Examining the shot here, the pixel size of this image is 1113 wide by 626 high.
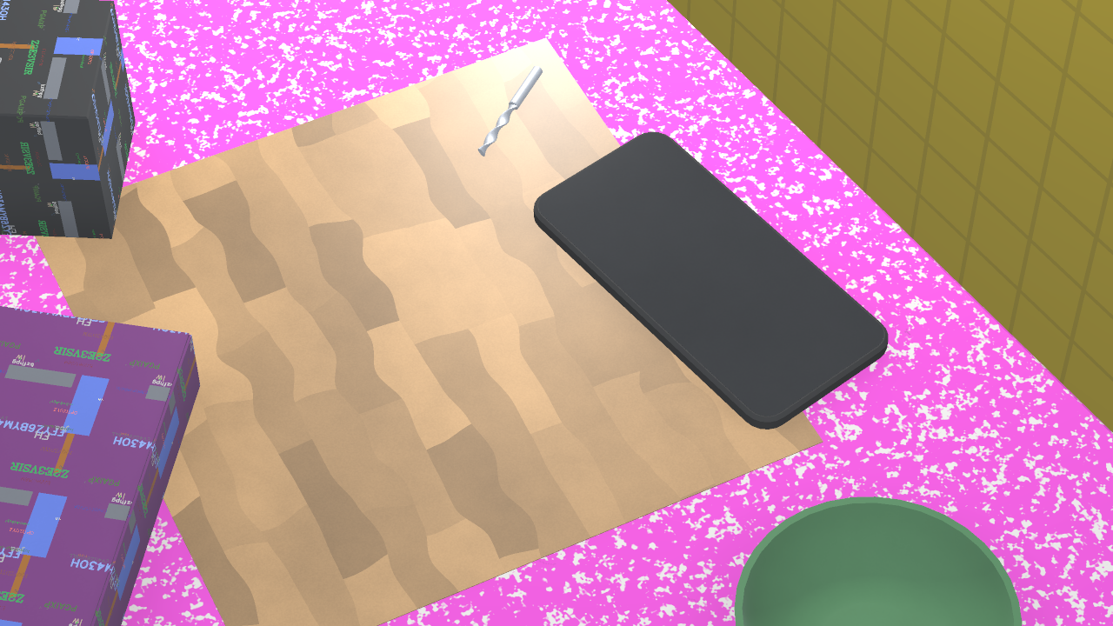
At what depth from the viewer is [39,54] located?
1.141 meters

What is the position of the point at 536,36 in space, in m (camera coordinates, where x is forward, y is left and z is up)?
(1.257, 0.009, 0.128)

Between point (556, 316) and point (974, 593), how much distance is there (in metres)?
0.221

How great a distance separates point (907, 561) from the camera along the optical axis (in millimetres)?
1062

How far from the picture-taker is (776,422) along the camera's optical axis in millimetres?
1110

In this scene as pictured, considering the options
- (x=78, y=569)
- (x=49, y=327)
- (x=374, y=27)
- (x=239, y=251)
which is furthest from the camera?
(x=374, y=27)

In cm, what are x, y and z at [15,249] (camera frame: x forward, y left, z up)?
(117.6, 23.5, 2.7)

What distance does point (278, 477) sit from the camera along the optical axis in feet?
3.608

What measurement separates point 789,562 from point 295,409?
0.218 metres

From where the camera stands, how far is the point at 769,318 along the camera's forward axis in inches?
44.92

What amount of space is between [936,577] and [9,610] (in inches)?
14.05

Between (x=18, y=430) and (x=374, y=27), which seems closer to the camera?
(x=18, y=430)

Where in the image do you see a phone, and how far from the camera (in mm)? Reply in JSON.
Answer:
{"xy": [711, 279], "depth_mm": 1154}

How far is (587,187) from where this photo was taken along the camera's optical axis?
3.894ft

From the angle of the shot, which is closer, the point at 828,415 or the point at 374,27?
the point at 828,415

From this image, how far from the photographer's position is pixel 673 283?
1.153 m

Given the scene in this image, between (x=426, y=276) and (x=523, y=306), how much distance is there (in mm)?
45

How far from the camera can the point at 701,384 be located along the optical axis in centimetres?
112.9
